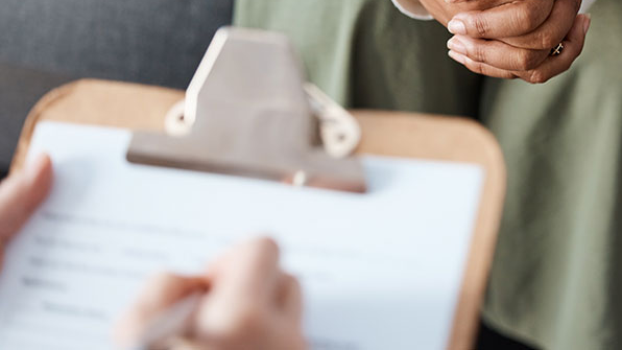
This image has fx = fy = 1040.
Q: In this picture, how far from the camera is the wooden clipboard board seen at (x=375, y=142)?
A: 19.7 inches from the camera.
